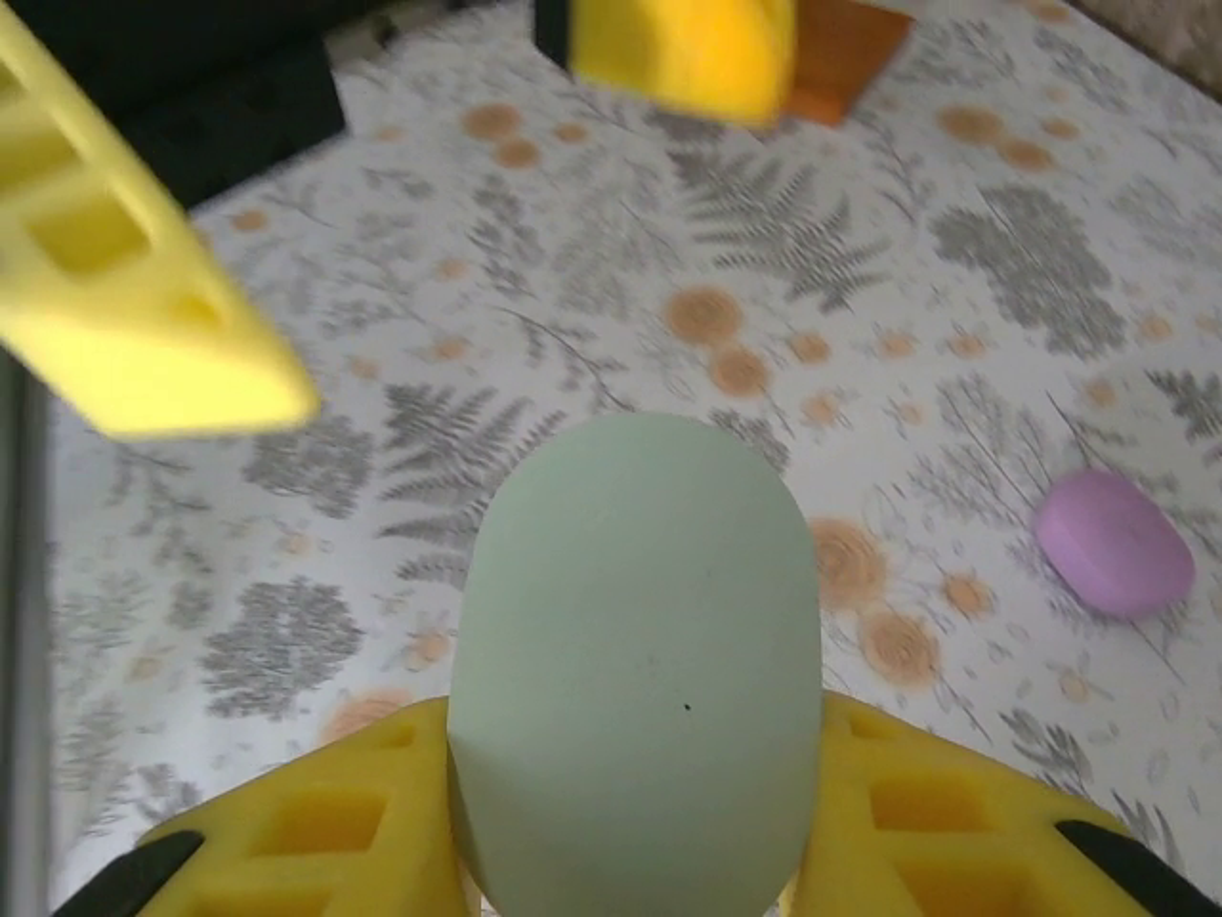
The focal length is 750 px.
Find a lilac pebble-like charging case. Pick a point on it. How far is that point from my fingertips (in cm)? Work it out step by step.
Where the fingertips would meet: at (626, 742), depth: about 9.3 cm
Lilac pebble-like charging case: at (1104, 535), depth: about 28.4 cm
Forward = object depth - fingertip depth = 28.4 - 9.3 = 19.1 cm
Right of the fingertips: about 18.7 cm
Down from the fingertips: about -0.6 cm
Distance = sqrt(forward^2 + right^2 + down^2) = sqrt(19.1^2 + 18.7^2 + (-0.6)^2) = 26.7 cm
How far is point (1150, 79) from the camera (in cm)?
48.9
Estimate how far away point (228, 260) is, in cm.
42.1
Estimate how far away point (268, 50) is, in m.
0.139
